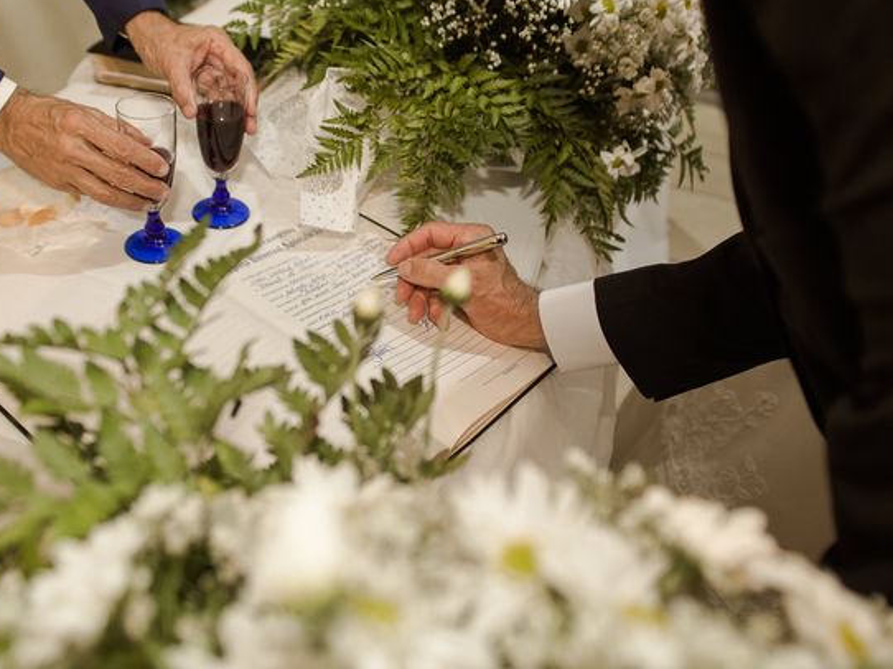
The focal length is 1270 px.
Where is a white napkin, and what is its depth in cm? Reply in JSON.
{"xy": [23, 236], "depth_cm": 108.8}
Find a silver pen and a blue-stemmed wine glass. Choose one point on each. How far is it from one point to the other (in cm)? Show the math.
Silver pen: pixel (453, 254), depth ~ 103.7 cm
Blue-stemmed wine glass: pixel (165, 145), depth ~ 105.8 cm
Gap in the image plane ~ 25.7 cm
Depth gap = 105.8 - 103.7 = 2.1 cm
Distance = sqrt(gap in the image plane**2 + depth gap**2) = sqrt(25.7**2 + 2.1**2) = 25.8 cm
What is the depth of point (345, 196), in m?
1.11
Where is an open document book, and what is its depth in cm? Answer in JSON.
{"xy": [323, 299], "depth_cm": 104.1}
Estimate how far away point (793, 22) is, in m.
0.69
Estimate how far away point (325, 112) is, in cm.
116.7
